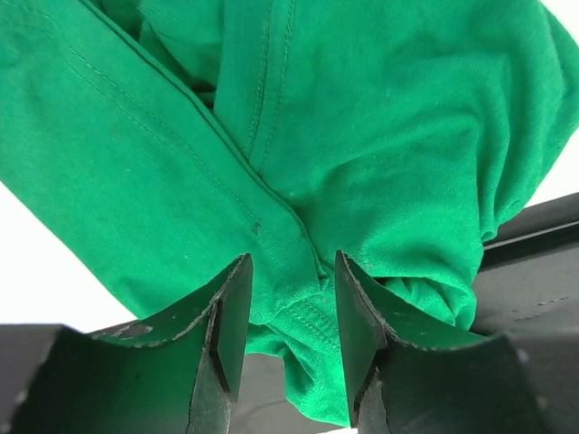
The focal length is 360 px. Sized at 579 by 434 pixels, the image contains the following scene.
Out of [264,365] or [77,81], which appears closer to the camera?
[77,81]

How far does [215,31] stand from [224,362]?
108 millimetres

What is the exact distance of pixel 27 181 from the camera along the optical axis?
158 mm

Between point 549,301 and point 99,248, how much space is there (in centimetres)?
26.4

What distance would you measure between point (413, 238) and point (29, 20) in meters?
0.16

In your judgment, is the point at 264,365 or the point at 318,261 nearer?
the point at 318,261

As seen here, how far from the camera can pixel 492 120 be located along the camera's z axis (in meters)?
0.14

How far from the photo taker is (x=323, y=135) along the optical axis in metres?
0.13

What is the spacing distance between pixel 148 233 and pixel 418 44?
0.14 m

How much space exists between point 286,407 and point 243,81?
0.23 metres

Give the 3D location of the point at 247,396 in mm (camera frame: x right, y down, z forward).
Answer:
(-30, 129, 255)

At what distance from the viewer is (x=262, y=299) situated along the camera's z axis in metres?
0.17

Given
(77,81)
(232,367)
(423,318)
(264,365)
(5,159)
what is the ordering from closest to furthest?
(423,318) → (232,367) → (77,81) → (5,159) → (264,365)

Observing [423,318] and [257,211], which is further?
[257,211]

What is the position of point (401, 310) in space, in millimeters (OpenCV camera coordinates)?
(27, 23, 86)

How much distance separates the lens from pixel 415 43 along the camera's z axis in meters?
0.12

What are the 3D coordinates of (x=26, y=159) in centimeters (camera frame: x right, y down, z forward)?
(-11.0, -2.4, 15.0)

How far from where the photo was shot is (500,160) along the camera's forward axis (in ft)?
0.47

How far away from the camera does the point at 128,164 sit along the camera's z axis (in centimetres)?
14.8

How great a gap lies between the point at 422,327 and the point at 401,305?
0.01m

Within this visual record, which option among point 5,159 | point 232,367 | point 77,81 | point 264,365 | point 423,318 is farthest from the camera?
point 264,365

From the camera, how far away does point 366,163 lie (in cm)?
14.1

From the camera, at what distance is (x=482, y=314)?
0.22 meters
